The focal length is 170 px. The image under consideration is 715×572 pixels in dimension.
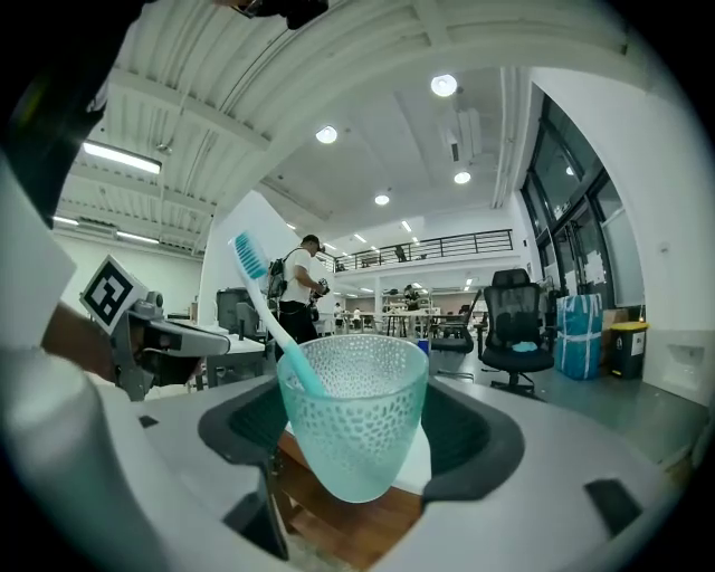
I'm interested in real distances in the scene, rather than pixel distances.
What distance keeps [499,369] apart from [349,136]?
565.3 centimetres

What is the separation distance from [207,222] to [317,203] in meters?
4.897

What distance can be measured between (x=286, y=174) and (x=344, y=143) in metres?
2.445

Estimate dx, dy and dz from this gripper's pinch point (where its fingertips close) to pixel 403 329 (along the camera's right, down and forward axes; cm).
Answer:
(137.9, 101.6, 470.0)

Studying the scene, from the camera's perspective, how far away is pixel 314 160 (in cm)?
446.9

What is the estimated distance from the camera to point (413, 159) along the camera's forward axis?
4170mm

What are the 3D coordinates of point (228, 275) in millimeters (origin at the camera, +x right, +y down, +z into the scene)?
(-2183, -296, 2452)

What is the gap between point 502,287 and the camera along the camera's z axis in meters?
1.259

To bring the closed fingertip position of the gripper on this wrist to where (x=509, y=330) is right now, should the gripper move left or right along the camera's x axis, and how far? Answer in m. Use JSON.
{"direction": "right", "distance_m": 1.279}

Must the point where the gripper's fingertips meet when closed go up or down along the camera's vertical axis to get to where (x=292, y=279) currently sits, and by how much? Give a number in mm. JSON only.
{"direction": "up", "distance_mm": 180}

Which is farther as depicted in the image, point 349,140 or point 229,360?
point 349,140

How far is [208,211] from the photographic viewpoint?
2.215m

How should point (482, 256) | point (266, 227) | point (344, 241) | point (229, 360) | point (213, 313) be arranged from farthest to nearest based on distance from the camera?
point (344, 241), point (482, 256), point (266, 227), point (213, 313), point (229, 360)

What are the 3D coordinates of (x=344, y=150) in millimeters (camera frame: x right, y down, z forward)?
(-370, -4214, 4110)

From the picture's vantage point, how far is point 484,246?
4.826 metres

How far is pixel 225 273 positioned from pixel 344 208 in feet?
18.776

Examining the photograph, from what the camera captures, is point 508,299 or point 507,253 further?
point 507,253

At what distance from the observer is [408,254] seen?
6467 millimetres

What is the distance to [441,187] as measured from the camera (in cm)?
497.2

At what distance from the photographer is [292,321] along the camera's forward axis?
161.1cm

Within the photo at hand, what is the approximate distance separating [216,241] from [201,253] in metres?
2.699

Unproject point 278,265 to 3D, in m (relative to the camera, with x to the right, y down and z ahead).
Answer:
(-0.808, -0.283, 1.636)

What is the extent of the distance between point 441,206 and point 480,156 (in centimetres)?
233.1

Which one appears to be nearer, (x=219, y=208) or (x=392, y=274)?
(x=219, y=208)

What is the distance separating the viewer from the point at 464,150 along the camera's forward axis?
10.637ft

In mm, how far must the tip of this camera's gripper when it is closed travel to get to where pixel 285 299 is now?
1641

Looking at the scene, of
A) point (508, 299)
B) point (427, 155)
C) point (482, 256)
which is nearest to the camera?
point (508, 299)
